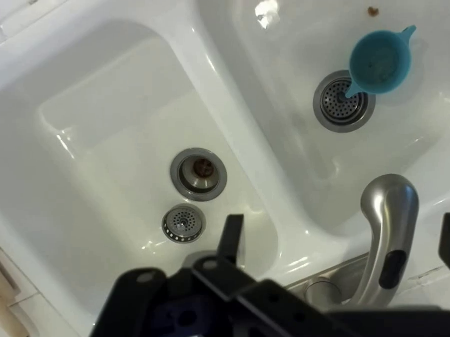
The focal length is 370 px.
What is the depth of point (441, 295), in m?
0.526
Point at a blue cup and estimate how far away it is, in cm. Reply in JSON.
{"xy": [379, 57], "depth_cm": 61.3}
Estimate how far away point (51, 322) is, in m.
0.616
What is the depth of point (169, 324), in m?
0.112
